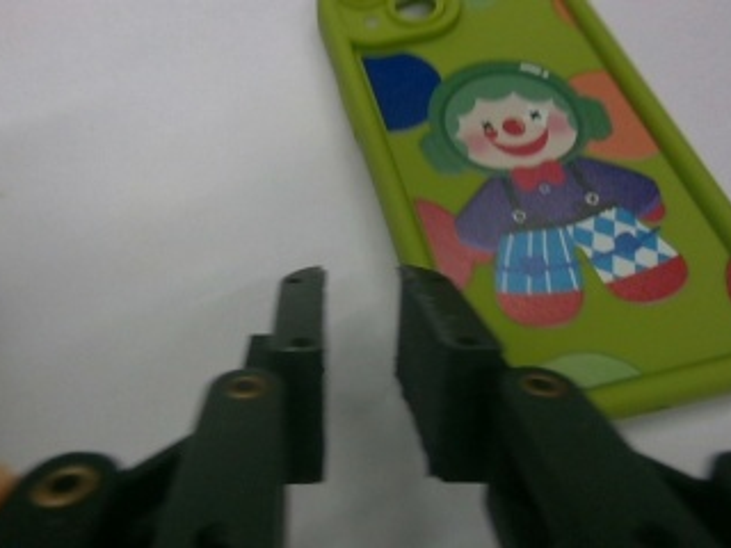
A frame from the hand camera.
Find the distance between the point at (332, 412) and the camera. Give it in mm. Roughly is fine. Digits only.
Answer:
118
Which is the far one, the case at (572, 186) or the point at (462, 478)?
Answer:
case at (572, 186)
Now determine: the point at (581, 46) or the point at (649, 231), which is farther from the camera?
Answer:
point at (581, 46)
